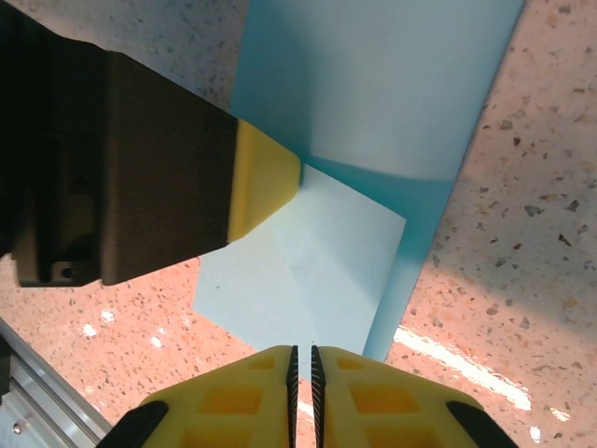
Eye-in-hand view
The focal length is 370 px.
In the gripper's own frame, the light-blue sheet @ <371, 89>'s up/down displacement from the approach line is six centimetres up.
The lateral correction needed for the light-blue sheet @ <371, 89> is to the right.
